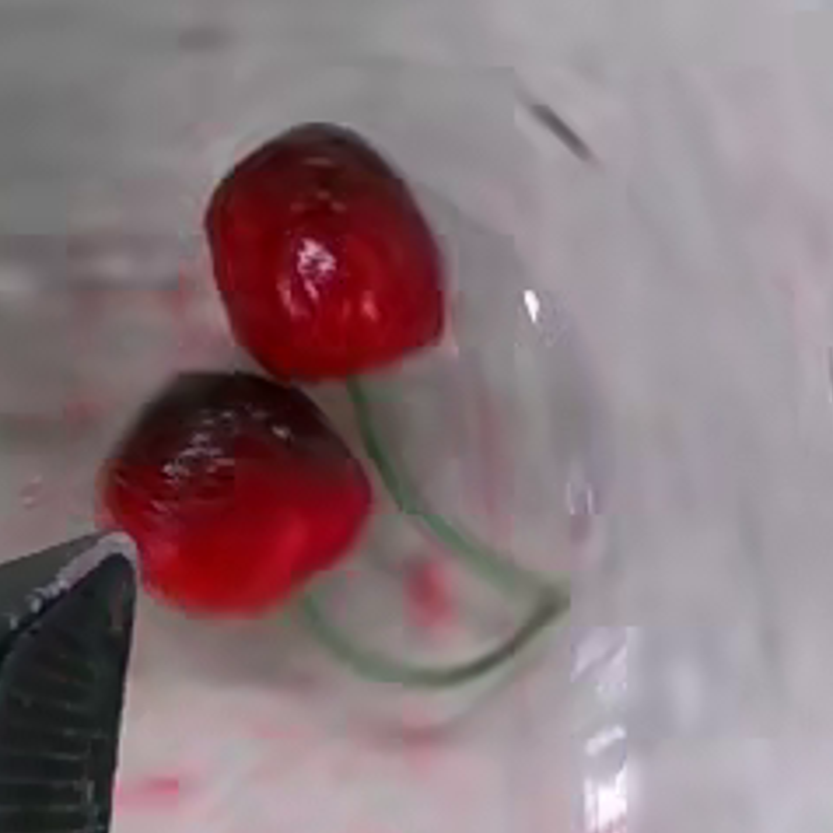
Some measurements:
Input: Quick check: width of the red cherry seen at (320,239), in millimetres? A rough figure will do. Tell me briefly.
Output: Close to 25 millimeters.
Input: Along the viewing direction, how far away is the red cherry seen at (320,239), in millimetres? A rough figure will do. Tell me briefly.
Output: Maybe 152 millimeters.
